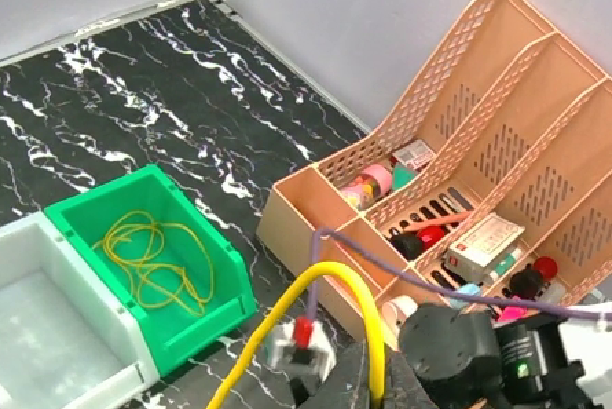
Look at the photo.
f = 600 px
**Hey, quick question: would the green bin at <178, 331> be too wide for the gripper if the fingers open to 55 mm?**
yes

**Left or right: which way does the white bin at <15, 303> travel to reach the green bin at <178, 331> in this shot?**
right

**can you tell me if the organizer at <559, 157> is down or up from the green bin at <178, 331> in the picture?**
up

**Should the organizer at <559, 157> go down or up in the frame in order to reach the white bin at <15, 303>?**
down

